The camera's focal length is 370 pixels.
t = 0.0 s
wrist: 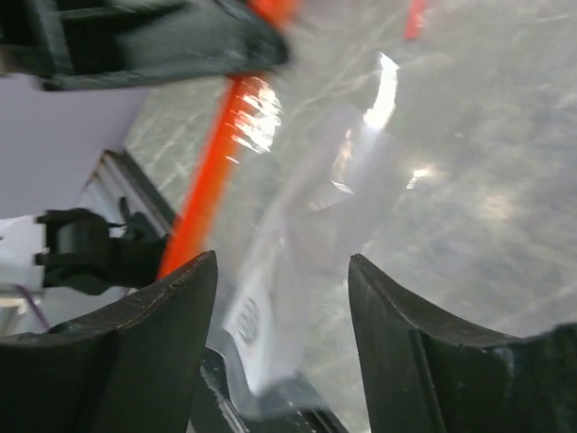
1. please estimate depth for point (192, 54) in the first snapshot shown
The depth is 13.0 centimeters.
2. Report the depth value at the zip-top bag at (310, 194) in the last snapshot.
Approximately 38.7 centimeters.
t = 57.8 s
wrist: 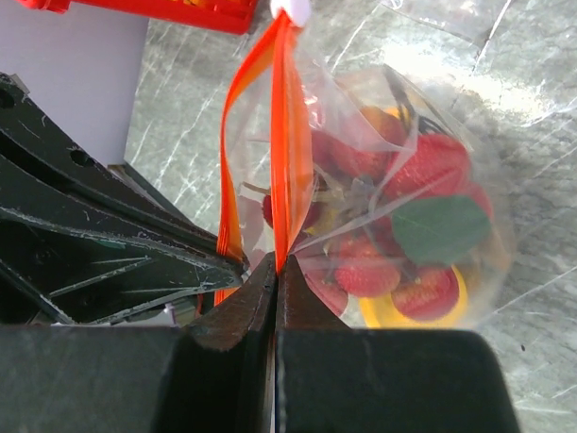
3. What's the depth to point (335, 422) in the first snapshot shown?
That's 31.8 centimeters.
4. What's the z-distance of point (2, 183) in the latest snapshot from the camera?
Around 12.8 centimeters.
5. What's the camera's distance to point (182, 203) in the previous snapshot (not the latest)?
I'd say 51.9 centimeters.
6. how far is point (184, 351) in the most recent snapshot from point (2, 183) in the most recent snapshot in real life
Around 12.9 centimeters.
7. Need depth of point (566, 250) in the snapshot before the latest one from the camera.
Approximately 24.6 centimeters.
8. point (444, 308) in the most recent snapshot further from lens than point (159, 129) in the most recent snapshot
No.
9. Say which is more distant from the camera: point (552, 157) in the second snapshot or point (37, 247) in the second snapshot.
Farther: point (552, 157) in the second snapshot
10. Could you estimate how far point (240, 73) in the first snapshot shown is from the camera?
Its depth is about 12.7 centimeters.
